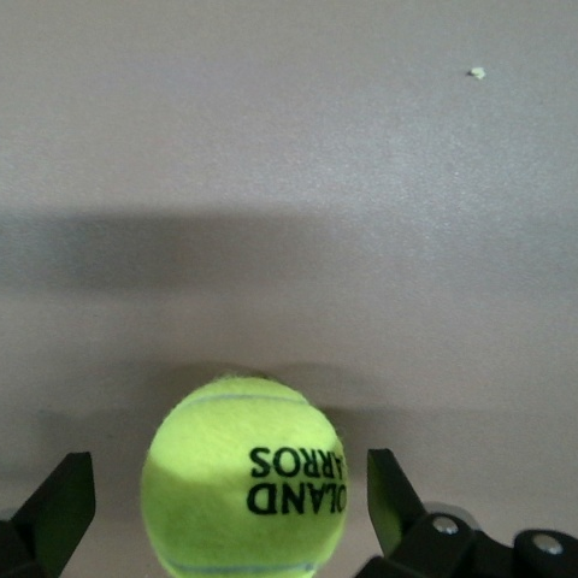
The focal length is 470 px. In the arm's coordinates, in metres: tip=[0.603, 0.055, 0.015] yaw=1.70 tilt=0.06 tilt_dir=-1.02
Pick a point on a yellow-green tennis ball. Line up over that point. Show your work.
Yellow-green tennis ball: pixel (245, 478)
Where the gripper would land: (231, 460)
Gap right in the picture ≈ 0.008 m
Gap up in the picture ≈ 0.015 m, ignoring height (the point only appears below the landing spot because of the viewpoint)
Picture right, in the arm's axes = (cos(yaw), sin(yaw)) = (cos(1.70), sin(1.70)) = (-0.129, 0.992)
Picture up, in the arm's axes = (-sin(yaw), cos(yaw)) = (-0.992, -0.129)
Move = gap right × picture right + gap up × picture up = 0.008 × (-0.129, 0.992) + 0.015 × (-0.992, -0.129) = (-0.016, 0.006) m
Target = tip + move = (0.603, 0.055) + (-0.016, 0.006) = (0.587, 0.061) m
Length of the move = √((-0.016)² + 0.006²) = 0.017 m
Lined up before the move (within 0.02 m)? 0.017 < 0.02, so yes
